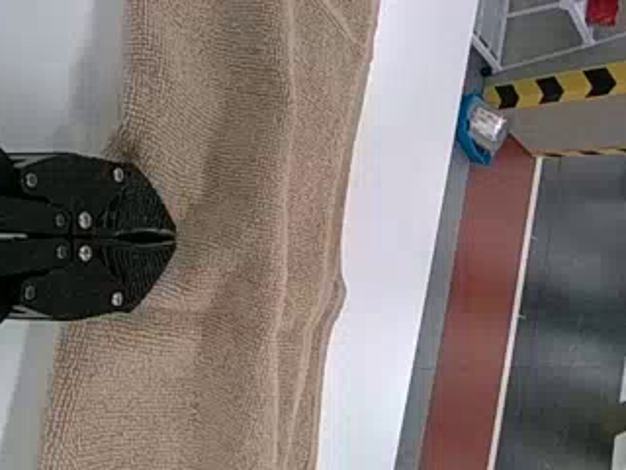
the depth at the spot at pixel column 491, row 220? -> 2.18 m
What's the distance from my viewpoint to the spot at pixel column 493, row 394? -> 2.32 m
Compute the depth of the spot at pixel column 536, row 245 in camera coordinates. -> 2.60 m
